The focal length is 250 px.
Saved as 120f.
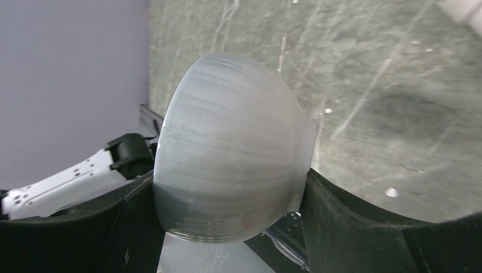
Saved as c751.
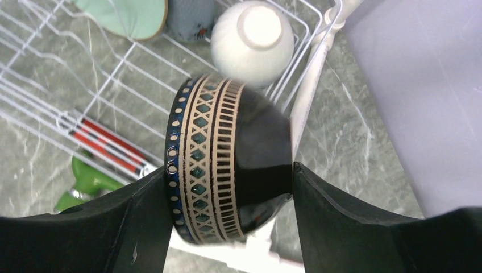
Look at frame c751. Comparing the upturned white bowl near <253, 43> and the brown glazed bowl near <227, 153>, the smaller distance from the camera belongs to the brown glazed bowl.
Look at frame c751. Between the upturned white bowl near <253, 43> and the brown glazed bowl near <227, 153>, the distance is 21.7 centimeters.
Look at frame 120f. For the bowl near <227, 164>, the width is 7.1 centimeters.
